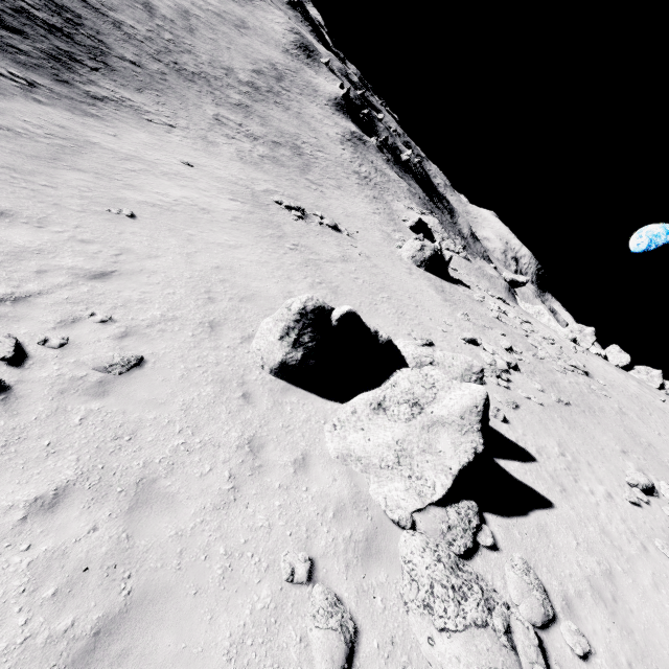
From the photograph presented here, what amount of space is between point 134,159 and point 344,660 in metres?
22.1

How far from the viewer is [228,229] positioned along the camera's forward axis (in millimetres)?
16469

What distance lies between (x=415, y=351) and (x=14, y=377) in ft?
29.6

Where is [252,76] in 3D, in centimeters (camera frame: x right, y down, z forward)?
(-1419, -4456, 5784)

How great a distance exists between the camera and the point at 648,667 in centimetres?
643

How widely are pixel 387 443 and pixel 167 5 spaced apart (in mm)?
76312

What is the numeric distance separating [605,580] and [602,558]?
0.66m

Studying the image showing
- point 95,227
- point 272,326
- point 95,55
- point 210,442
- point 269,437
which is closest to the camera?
point 210,442

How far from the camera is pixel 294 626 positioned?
16.2ft

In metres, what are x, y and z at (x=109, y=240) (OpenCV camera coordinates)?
(-7.38, -3.07, 10.96)

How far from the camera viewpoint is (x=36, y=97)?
16.6m

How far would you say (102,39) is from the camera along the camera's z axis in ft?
95.5

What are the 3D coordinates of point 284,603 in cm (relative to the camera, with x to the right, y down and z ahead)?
(-76, 411, 511)

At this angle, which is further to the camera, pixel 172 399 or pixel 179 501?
pixel 172 399

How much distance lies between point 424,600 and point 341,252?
63.1 feet

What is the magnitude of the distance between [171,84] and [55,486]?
137 feet

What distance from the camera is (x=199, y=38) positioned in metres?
52.9

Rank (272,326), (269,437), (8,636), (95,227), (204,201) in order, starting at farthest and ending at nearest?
(204,201) > (95,227) > (272,326) > (269,437) > (8,636)

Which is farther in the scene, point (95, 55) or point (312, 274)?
point (95, 55)

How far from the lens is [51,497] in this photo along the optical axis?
4.96 m

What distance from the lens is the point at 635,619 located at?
7203mm

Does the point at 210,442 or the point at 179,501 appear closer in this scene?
the point at 179,501

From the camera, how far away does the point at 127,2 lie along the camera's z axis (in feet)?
134
